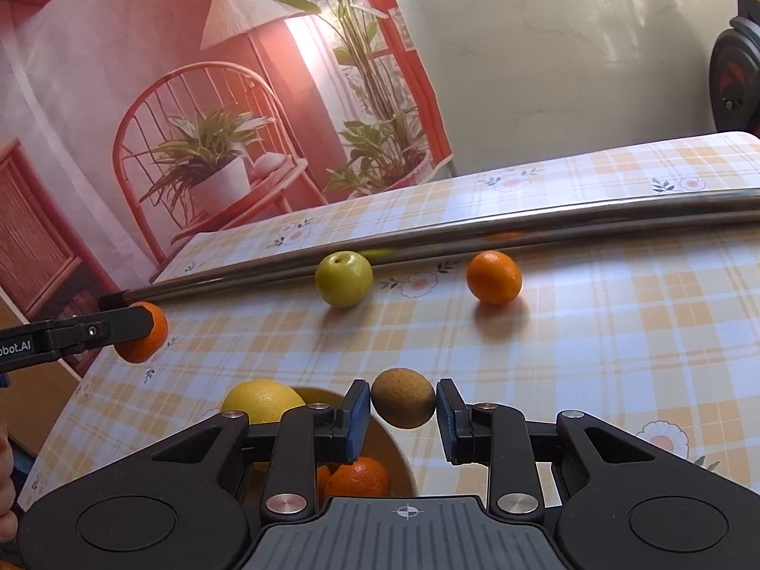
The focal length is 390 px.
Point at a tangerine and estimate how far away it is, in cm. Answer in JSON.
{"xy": [495, 281], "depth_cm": 25.4}
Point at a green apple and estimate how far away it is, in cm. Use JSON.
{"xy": [343, 273], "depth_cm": 30.7}
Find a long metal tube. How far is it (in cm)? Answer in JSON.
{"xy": [717, 207], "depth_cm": 22.3}
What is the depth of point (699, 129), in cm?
103.0
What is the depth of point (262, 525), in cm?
5.4
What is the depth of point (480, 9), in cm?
99.4
